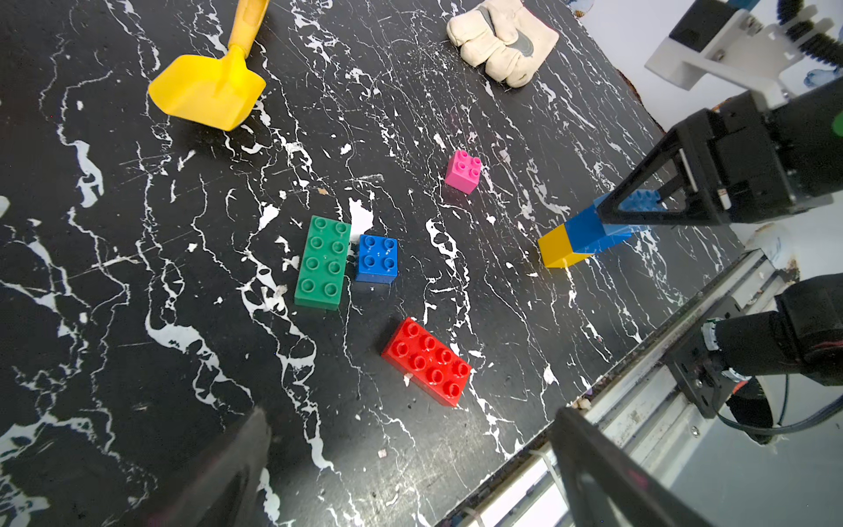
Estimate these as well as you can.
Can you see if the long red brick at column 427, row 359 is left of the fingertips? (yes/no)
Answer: no
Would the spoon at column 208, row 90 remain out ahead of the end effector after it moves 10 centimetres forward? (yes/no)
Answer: yes
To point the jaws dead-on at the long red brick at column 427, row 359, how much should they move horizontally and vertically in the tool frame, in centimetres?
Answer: 1.1 centimetres right, 7.5 centimetres down
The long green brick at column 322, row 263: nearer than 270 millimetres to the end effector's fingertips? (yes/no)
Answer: yes
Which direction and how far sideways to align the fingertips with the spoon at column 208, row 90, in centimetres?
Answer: 17.3 centimetres left
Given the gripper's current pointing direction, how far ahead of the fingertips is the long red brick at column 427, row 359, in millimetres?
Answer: 101 millimetres
